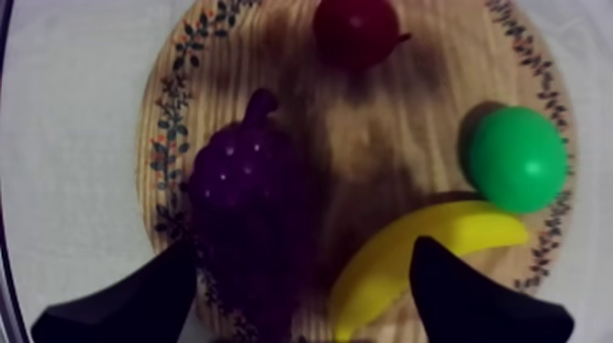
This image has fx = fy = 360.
How far from the camera would you say the round wooden board at (383,137) is?
Answer:
20.9 cm
what is distance of the point at (574,273) to the camera
Answer:
23.6 cm
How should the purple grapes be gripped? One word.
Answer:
Gently
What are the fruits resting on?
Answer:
A round wooden board
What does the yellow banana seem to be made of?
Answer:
It seems to be made of smooth plastic.
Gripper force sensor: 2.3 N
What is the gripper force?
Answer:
The gripper force is 2.3 N.
I'd like the distance from the camera to the small red fruit at (356,27).
Answer:
16.6 cm
